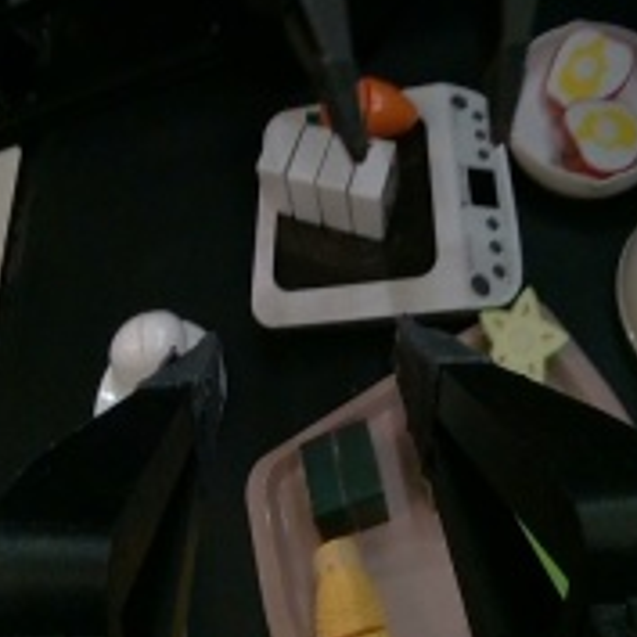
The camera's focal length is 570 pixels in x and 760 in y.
Input: How distant is the white scale carrying blocks at (376, 192) from the spot at pixel (559, 419)? [millimetres] A rough figure will do.
Output: 288 millimeters.
Input: The spot at pixel (538, 77) is less than 300 millimeters from camera, true? True or false?
Output: False.
Input: Guess how far the egg plate at (592, 84) is from the lens. [millimetres] A rough figure will do.
Output: 429 millimeters.
Input: Which one is closer up, the spot at pixel (127, 282) or the white scale carrying blocks at (376, 192)?
Output: The white scale carrying blocks at (376, 192).
Input: How much is the distance from the spot at pixel (282, 390) to the egg plate at (592, 84)? [millimetres] A rough figure will do.
Output: 286 millimeters.
Input: What depth would a depth sensor at the camera report for the spot at pixel (84, 138)? [millimetres] A rough figure will do.
Output: 568 millimeters.
Input: So how far away from us is the spot at pixel (559, 419) in this picture? [millimetres] A rough figure will do.
Output: 94 millimeters.
Input: Please identify which of the spot at pixel (404, 113) and the spot at pixel (566, 340) is nearest the camera.
Output: The spot at pixel (566, 340).
